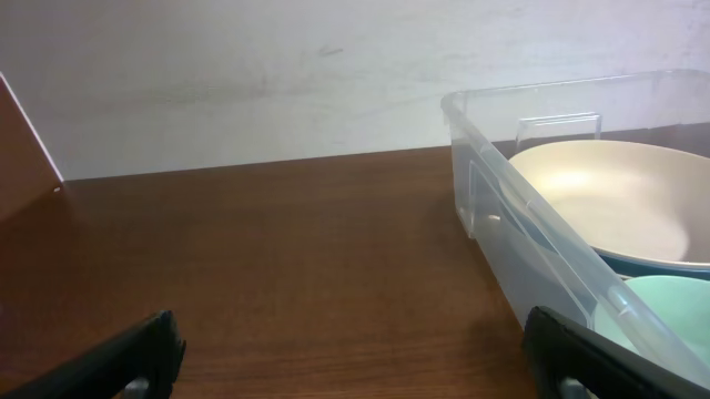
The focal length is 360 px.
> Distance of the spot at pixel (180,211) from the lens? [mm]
Depth: 517 mm.
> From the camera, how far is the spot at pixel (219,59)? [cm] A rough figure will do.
That's 56 cm.
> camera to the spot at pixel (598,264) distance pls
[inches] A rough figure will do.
Maybe 6 in.
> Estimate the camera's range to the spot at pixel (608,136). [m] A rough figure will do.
Approximately 0.41 m.
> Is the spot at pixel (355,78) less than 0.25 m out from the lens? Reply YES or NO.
NO
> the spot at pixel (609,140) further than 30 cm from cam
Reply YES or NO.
YES
